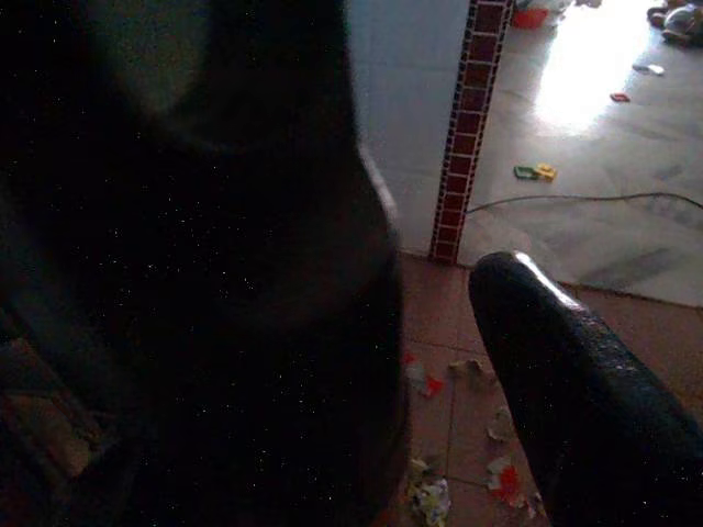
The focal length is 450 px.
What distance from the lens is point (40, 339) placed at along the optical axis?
641 mm

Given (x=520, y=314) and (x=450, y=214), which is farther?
(x=450, y=214)

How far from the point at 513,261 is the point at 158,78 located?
2.98 inches

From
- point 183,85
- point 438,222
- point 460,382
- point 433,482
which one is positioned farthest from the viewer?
point 438,222

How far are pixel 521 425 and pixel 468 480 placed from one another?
2.629 ft

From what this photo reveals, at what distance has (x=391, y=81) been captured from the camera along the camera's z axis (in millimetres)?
924

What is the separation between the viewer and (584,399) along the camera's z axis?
0.209 feet

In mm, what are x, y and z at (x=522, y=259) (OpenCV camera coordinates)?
(37, -1, 97)

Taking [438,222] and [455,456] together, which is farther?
[438,222]

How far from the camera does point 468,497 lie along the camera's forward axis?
0.760 metres

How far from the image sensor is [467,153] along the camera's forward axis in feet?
3.200

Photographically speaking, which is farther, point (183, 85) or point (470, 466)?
point (470, 466)

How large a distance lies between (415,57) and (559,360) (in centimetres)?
92.5

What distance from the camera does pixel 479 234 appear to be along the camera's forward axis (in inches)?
49.34

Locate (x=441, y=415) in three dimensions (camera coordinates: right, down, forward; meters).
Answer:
(0.169, 0.291, 0.863)

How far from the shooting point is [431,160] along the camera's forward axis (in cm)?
101.3

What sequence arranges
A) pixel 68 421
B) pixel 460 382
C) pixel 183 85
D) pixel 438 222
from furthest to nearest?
pixel 438 222 → pixel 460 382 → pixel 68 421 → pixel 183 85

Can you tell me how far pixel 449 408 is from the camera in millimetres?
872

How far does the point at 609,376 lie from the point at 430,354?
0.923m

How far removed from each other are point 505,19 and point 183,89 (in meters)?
0.912

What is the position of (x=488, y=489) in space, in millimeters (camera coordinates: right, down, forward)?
(233, 387, 769)

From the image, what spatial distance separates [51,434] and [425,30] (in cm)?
92.0

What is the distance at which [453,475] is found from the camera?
2.573ft
